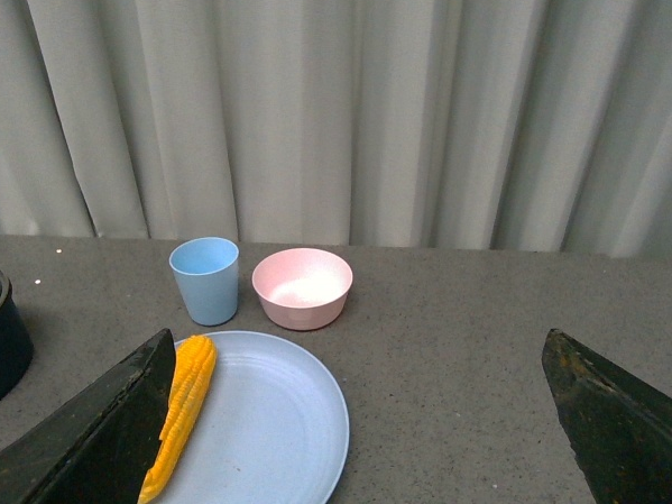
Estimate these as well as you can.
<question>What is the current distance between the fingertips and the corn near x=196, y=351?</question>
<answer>~365 mm.</answer>
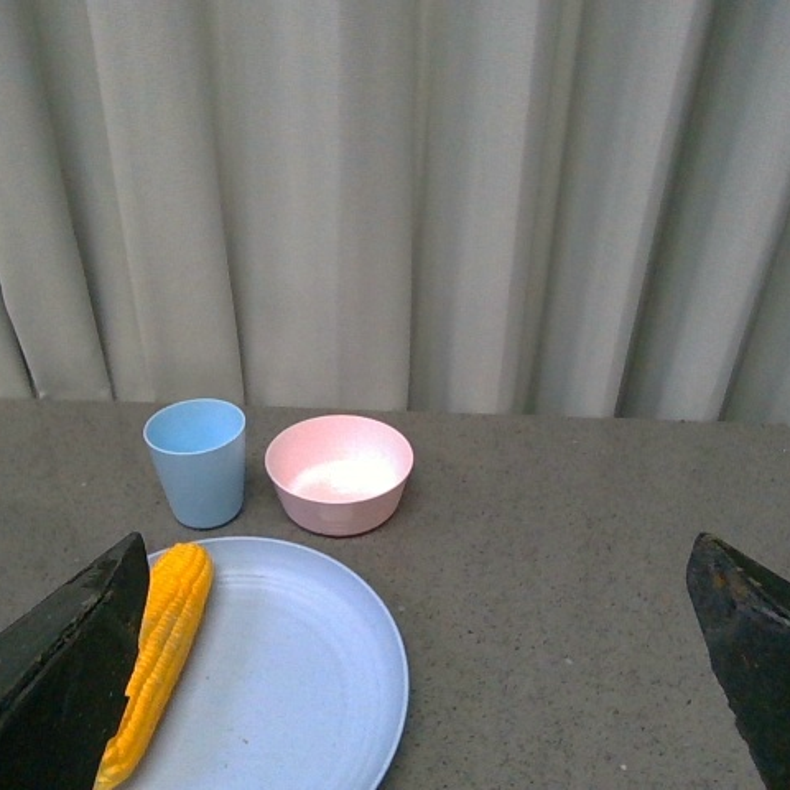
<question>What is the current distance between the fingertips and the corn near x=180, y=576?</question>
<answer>~356 mm.</answer>
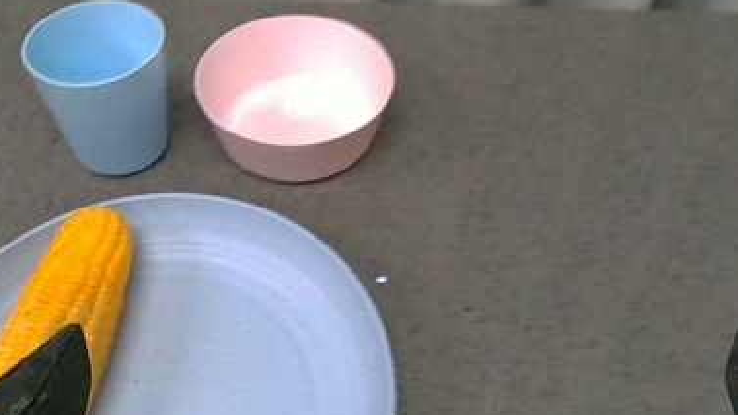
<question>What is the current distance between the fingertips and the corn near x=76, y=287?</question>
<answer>~284 mm.</answer>
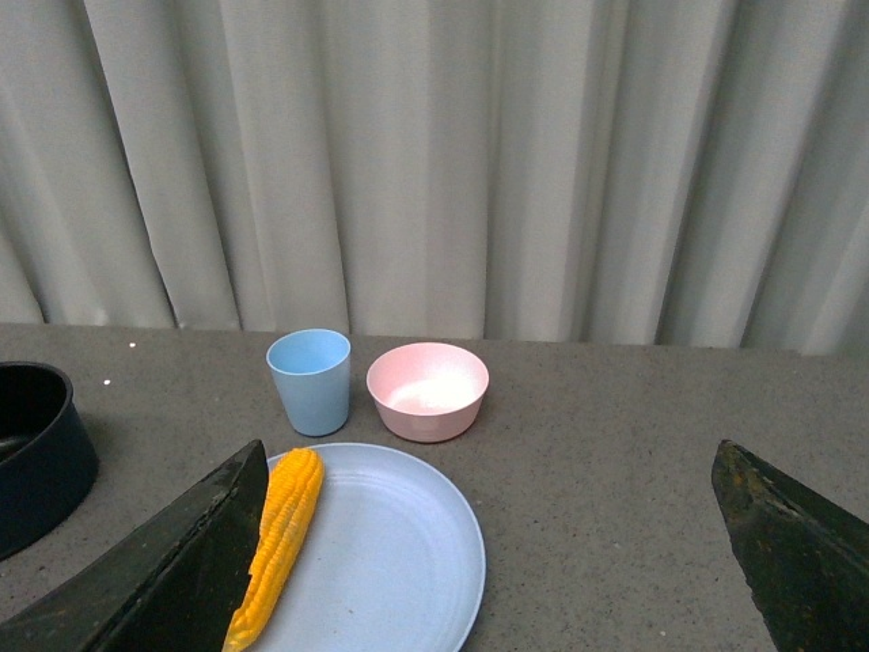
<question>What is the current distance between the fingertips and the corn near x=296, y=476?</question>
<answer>~350 mm.</answer>
